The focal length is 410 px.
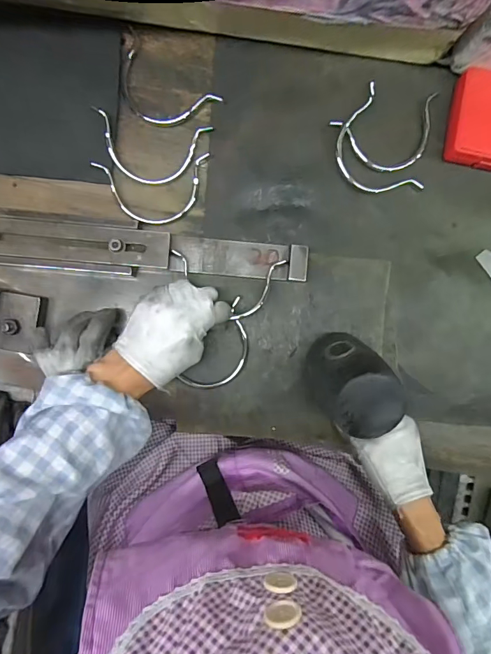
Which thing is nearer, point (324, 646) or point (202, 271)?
point (324, 646)

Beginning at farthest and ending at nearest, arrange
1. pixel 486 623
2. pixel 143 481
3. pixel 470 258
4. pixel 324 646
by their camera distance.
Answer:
pixel 143 481, pixel 470 258, pixel 486 623, pixel 324 646

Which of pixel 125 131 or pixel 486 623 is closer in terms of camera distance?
pixel 486 623

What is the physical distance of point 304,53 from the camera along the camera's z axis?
1.557ft

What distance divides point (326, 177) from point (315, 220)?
0.051m

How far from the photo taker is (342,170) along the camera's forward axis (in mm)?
458

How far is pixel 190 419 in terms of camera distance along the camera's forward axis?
47.3cm

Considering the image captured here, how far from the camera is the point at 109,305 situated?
1.498 ft

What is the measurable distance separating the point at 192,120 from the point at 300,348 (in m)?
0.287

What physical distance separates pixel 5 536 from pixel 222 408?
0.233 metres

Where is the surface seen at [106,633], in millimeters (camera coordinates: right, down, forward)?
(-81, 179, 238)

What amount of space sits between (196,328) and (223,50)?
12.86 inches

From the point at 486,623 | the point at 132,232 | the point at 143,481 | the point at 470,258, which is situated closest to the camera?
the point at 486,623

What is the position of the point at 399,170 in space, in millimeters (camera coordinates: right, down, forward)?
(176, -179, 466)

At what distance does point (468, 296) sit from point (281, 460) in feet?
0.964

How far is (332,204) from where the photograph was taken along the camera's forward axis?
0.469m

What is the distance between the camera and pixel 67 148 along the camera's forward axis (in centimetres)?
44.8

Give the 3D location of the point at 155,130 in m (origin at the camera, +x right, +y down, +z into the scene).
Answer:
(-0.101, -0.221, 0.459)

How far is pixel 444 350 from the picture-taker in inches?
18.70

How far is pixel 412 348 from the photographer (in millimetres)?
475

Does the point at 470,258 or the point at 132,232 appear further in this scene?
the point at 470,258

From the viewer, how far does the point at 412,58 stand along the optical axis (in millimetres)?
455

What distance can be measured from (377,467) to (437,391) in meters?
0.139
